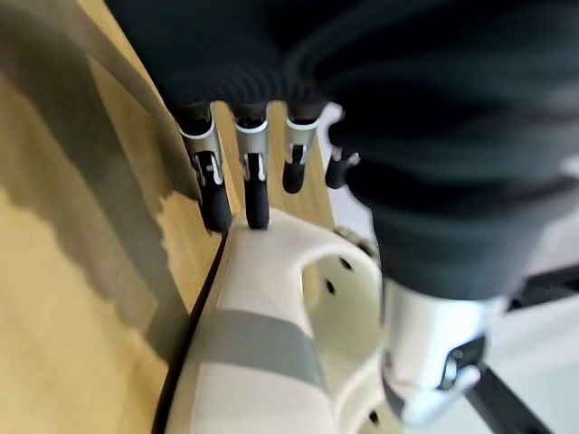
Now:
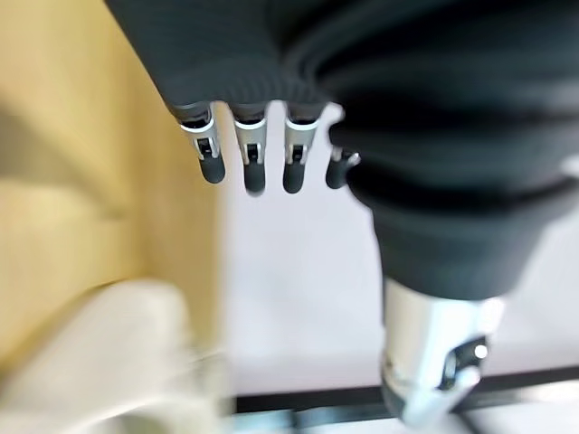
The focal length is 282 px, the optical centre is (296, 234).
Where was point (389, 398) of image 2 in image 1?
on the gripper
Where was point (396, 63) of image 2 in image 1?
on the gripper
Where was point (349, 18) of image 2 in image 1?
on the gripper
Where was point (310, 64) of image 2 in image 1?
on the gripper
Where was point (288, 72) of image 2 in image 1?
on the gripper
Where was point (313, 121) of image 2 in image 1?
on the gripper
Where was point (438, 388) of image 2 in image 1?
on the gripper
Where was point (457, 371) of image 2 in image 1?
on the gripper
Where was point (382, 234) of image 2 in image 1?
on the gripper
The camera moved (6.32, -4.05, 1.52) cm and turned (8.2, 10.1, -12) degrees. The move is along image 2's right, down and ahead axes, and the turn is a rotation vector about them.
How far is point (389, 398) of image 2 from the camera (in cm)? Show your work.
Same point in image 1: it moves with the camera, so can't triangulate
Estimated depth: about 9.8 cm
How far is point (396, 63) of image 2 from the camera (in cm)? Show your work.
Same point in image 1: it moves with the camera, so can't triangulate
Estimated depth: about 4.9 cm
